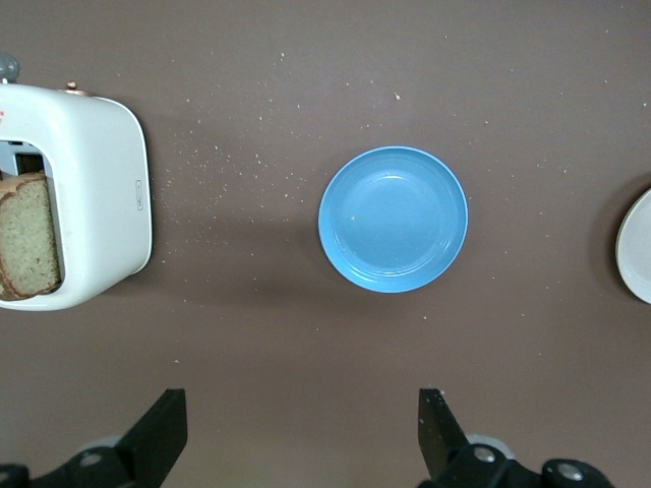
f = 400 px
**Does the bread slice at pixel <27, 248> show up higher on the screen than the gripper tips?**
Yes.

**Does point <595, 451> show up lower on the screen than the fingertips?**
Yes.

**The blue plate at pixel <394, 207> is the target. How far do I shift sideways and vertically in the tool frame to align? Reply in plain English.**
To line the gripper up with the blue plate at pixel <394, 207> in its own frame, it should move 98 millimeters to the right and 84 millimeters up.

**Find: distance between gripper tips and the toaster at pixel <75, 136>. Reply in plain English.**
Distance from the claw tips to the toaster at pixel <75, 136> is estimated at 353 millimeters.

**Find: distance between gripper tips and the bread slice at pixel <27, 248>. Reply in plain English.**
Distance from the claw tips to the bread slice at pixel <27, 248> is estimated at 330 millimeters.

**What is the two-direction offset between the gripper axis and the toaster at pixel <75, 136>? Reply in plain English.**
To line the gripper up with the toaster at pixel <75, 136> in its own frame, it should move 231 millimeters to the left and 150 millimeters up.

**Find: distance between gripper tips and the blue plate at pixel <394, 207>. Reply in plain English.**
Distance from the claw tips to the blue plate at pixel <394, 207> is estimated at 401 millimeters.

